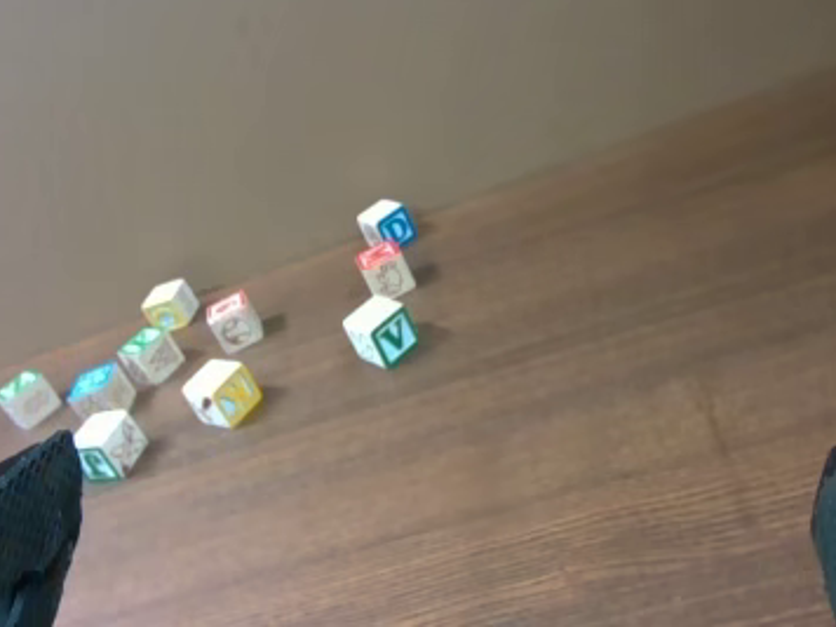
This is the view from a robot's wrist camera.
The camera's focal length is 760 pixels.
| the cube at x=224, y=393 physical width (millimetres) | 40 |
